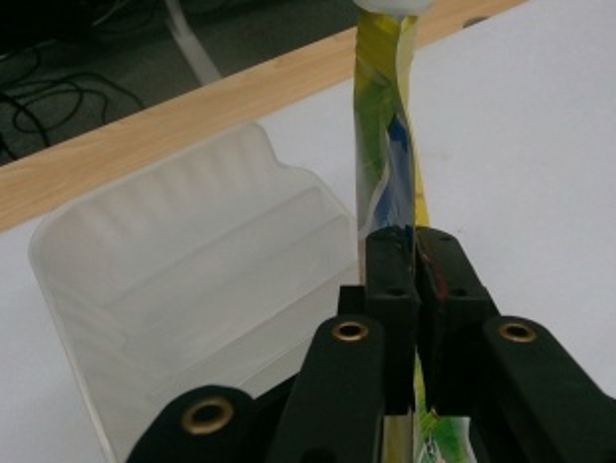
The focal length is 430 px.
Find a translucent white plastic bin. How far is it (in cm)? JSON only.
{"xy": [193, 263], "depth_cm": 25.2}
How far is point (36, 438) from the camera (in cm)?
23.3
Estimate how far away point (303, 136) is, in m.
0.352
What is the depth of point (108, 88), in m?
1.366
